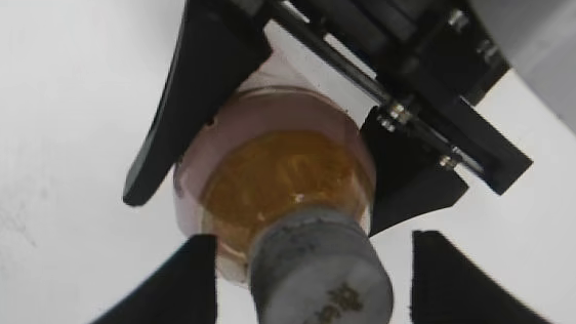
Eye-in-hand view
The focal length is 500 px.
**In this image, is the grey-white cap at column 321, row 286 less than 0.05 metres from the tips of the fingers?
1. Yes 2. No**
1

